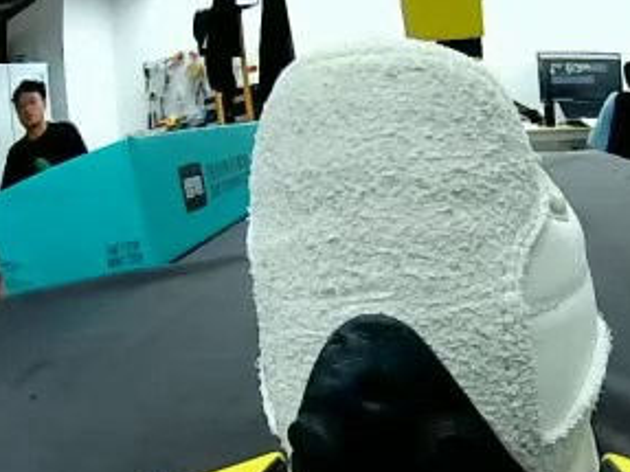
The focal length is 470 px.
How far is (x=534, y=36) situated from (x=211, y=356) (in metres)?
3.26

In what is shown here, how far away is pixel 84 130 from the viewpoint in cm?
335.1

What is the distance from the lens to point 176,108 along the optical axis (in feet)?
11.78

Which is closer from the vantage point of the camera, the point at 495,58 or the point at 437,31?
the point at 437,31

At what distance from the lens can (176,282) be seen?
0.41m

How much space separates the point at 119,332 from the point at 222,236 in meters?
0.29

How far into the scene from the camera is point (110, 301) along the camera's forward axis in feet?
1.30

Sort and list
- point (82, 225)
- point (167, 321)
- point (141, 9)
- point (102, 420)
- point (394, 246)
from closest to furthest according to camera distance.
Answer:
point (394, 246)
point (102, 420)
point (167, 321)
point (82, 225)
point (141, 9)

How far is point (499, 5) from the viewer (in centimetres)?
275.9

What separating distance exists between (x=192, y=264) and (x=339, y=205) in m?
0.40

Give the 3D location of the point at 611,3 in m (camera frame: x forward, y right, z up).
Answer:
(2.504, 1.935, 1.755)

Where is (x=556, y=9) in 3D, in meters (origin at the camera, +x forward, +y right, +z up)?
(2.646, 1.545, 1.647)

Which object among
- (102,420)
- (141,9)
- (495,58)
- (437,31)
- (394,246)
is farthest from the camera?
(141,9)

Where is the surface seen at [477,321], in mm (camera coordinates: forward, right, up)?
(72, 27, -14)

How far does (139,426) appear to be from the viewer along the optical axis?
18.9 cm

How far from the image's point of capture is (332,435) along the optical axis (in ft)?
0.25

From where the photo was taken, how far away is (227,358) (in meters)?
0.24

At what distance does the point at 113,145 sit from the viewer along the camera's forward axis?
447 mm

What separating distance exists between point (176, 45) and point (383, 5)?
1.66 m

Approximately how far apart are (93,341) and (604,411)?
0.32 m

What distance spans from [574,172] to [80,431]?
0.70 m

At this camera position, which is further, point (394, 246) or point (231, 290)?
point (231, 290)

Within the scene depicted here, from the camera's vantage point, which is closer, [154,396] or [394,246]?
[394,246]
